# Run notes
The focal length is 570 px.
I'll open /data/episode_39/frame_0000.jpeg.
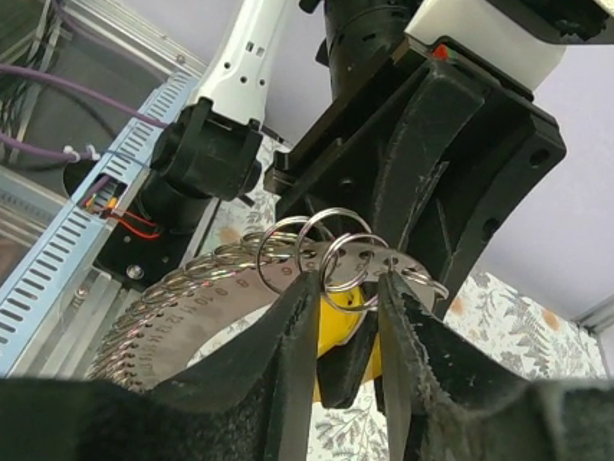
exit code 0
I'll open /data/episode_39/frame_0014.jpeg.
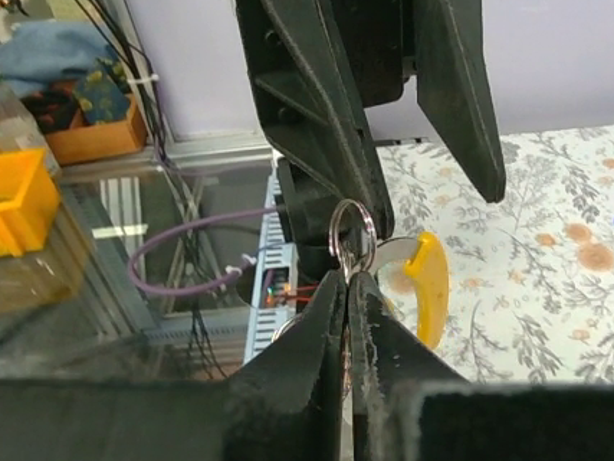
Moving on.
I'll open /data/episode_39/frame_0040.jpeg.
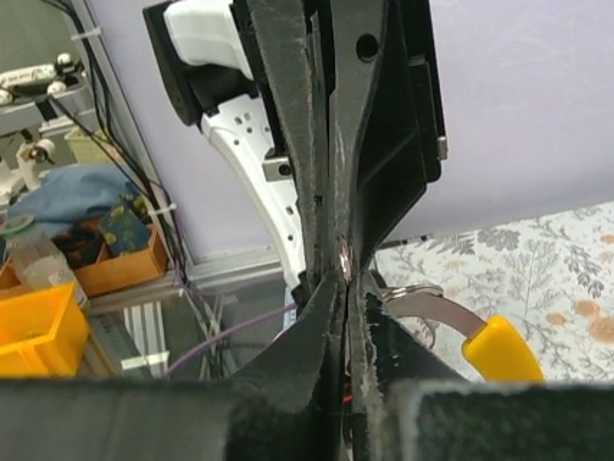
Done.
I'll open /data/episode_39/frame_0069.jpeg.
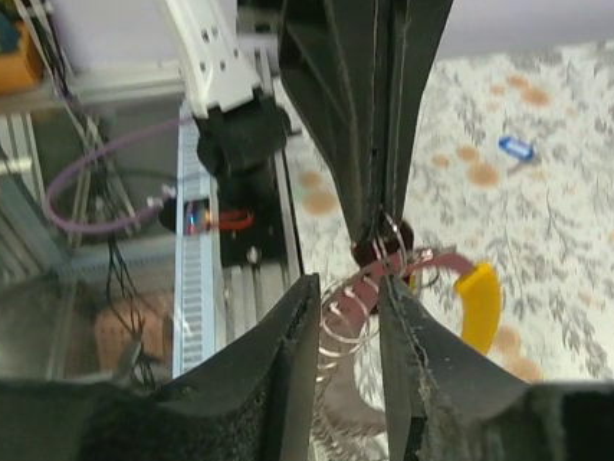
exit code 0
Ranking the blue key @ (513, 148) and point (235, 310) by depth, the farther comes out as the blue key @ (513, 148).
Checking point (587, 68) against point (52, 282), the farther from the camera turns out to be point (587, 68).
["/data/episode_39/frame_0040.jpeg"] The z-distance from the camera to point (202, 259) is 36.0 inches.
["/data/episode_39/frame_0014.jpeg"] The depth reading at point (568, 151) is 27.9 inches.
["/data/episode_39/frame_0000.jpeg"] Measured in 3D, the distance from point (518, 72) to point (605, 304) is 37.2 inches.
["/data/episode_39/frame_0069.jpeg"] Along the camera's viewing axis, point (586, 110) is 28.9 inches out.
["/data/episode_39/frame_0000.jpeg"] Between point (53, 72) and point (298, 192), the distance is 24.5 inches.
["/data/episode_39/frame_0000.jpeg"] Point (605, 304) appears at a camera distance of 39.2 inches.
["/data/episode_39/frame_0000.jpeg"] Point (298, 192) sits 8.8 inches from the camera.
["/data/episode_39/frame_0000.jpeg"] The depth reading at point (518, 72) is 7.9 inches.
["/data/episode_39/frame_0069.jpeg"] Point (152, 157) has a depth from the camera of 28.7 inches.
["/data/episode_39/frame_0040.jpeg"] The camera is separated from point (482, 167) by 32.8 inches.
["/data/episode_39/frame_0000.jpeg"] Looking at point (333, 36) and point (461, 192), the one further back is point (333, 36).
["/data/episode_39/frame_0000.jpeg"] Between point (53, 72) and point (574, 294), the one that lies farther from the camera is point (574, 294).
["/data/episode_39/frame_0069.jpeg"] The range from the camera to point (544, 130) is 28.1 inches.
